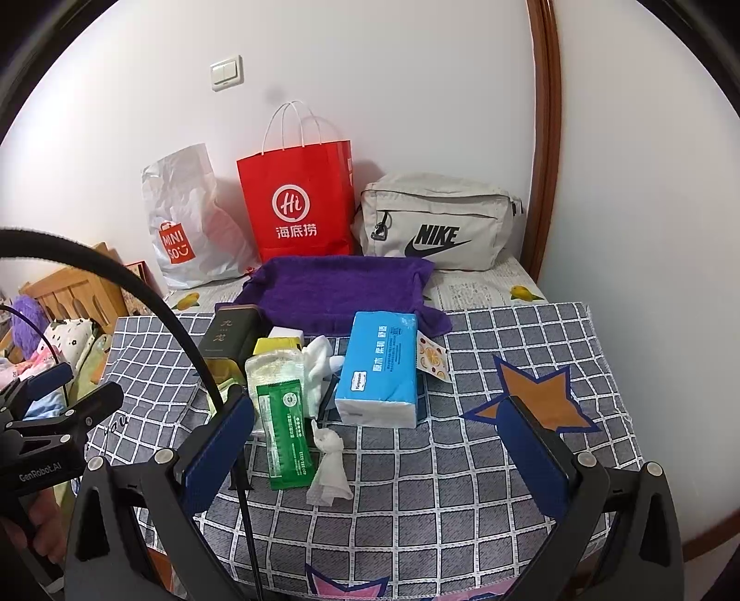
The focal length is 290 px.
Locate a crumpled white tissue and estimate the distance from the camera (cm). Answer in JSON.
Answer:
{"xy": [328, 467], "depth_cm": 26.7}

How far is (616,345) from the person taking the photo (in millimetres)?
427

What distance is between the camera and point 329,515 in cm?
23.9

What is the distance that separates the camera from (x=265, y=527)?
21.9 centimetres

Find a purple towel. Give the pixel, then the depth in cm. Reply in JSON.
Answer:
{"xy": [342, 287], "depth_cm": 56.1}

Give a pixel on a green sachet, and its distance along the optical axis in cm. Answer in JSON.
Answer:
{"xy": [284, 436], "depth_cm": 29.0}

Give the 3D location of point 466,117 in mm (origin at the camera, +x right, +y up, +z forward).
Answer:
(223, 485, 551)

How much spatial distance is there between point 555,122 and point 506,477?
764 millimetres

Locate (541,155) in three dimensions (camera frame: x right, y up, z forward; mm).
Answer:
(429, 414, 562)

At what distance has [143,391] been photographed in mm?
352

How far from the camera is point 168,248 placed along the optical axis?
514 mm

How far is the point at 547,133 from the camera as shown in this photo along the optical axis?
520 millimetres

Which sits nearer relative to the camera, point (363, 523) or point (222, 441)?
point (222, 441)

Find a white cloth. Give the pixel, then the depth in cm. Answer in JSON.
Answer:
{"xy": [319, 361], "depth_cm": 34.1}

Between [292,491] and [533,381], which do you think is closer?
[292,491]

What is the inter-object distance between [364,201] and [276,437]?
1.631ft

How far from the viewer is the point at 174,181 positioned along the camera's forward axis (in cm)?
43.0

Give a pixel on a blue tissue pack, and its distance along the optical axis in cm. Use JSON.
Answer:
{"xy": [381, 364], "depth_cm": 32.6}

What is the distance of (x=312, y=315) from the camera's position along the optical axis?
440 mm

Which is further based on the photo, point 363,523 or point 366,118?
point 366,118

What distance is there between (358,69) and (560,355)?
0.725m

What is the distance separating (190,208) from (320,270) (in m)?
0.326
